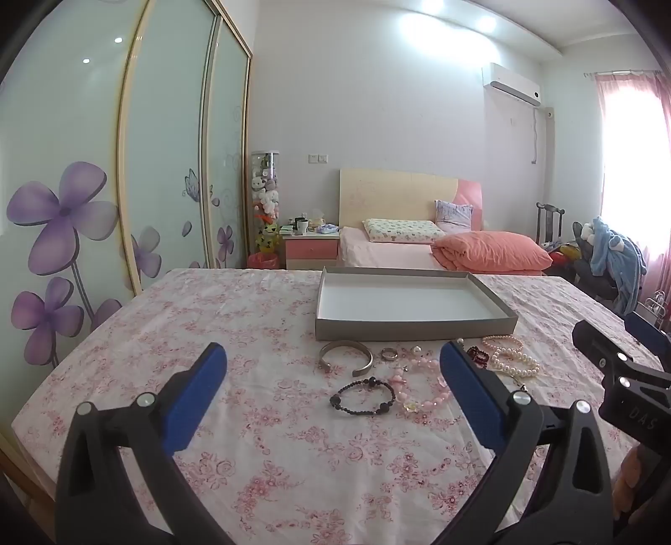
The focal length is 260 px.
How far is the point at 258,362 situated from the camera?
0.984ft

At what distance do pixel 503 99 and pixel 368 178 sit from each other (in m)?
1.99

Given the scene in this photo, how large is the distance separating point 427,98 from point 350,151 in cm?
99.9

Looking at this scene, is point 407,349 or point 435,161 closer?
point 407,349

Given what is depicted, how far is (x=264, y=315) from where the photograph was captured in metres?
0.41

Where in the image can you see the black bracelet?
(363, 396)

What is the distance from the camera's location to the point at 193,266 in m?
1.39

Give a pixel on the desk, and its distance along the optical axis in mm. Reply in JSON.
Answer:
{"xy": [125, 335], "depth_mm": 308}

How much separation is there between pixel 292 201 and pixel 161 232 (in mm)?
1465

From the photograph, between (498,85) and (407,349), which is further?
(498,85)

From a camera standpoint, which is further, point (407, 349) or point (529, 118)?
point (529, 118)

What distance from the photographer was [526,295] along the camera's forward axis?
0.49 meters

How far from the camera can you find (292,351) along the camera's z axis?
0.33 m

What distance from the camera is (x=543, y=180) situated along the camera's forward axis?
7.610 ft

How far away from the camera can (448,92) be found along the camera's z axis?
1974 mm

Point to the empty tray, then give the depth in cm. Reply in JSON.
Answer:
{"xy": [414, 327], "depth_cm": 33.9}

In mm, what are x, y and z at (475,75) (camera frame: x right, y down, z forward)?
(1551, -2185, 1874)

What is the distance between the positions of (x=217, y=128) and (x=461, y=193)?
2270mm

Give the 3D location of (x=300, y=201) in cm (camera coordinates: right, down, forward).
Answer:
(-31.6, -68.2, 234.5)

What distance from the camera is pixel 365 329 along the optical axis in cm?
34.1

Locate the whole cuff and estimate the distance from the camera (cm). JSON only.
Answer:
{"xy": [345, 356], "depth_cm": 32.1}
